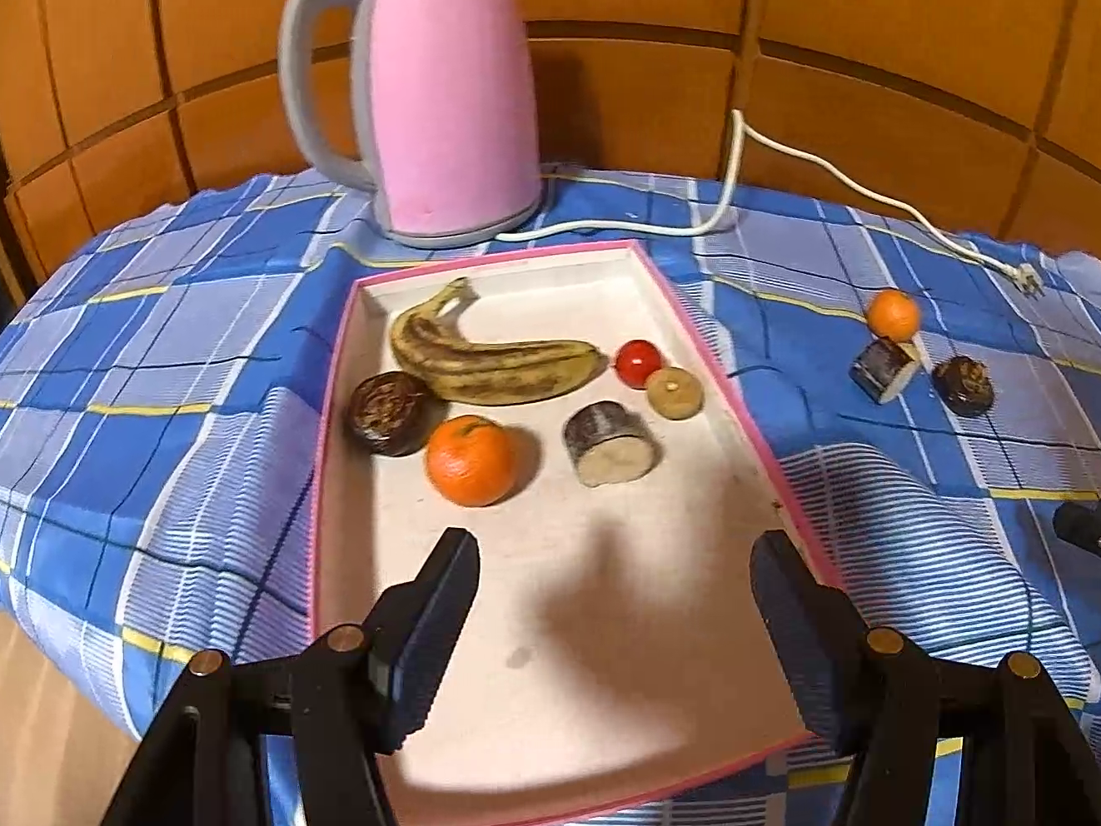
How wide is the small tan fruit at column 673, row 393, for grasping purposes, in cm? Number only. 2.6
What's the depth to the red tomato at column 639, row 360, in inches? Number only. 10.1
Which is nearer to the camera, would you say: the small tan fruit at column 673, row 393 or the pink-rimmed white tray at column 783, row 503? pink-rimmed white tray
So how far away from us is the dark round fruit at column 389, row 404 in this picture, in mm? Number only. 225
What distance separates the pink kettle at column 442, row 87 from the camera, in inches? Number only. 11.2
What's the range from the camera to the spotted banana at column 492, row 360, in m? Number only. 0.242
